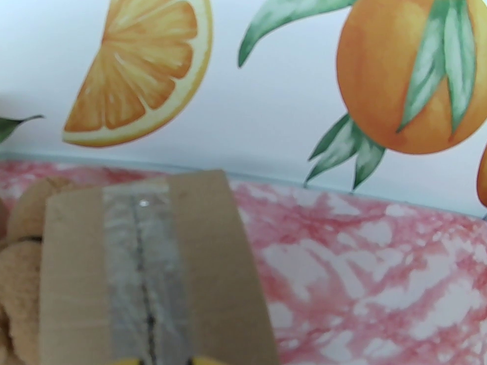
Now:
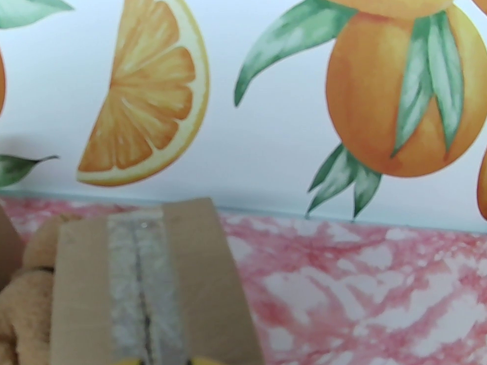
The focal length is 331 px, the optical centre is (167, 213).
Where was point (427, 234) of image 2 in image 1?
[426, 212]
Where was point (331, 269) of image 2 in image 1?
[331, 243]
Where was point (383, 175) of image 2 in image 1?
[387, 150]
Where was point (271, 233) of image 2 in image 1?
[269, 201]
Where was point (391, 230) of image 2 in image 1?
[391, 205]
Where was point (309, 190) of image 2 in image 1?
[310, 159]
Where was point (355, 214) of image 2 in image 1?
[355, 186]
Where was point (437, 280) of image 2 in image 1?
[435, 261]
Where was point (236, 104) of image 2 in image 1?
[240, 65]
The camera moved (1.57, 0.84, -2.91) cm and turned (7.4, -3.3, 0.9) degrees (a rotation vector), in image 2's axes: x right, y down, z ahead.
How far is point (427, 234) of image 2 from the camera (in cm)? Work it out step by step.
In image 1: (426, 212)
Lens distortion: too large to triangulate
Estimated depth ≈ 39.6 cm
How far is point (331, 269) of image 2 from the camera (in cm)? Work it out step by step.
In image 1: (331, 243)
Lens distortion: too large to triangulate
Estimated depth ≈ 39.0 cm
